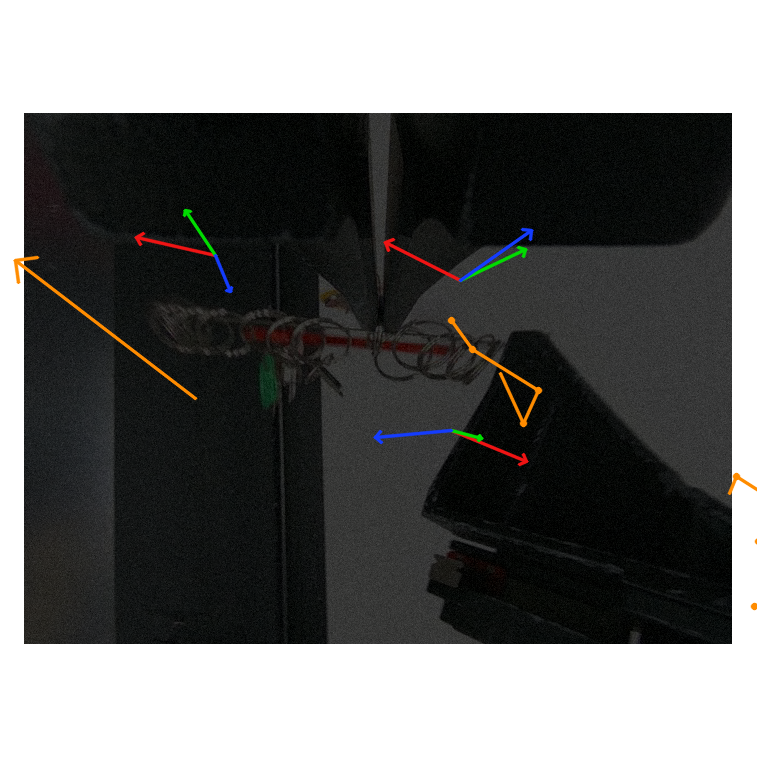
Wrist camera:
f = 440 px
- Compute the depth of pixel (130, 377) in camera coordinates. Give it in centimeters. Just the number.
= 33.7
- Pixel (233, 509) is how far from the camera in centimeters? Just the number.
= 32.7
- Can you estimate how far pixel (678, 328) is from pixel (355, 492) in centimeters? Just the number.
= 26.1
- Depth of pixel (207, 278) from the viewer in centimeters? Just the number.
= 33.6
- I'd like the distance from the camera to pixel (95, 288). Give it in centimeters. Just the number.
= 34.4
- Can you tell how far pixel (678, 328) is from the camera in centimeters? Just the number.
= 30.6
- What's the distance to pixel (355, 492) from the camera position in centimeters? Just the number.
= 32.3
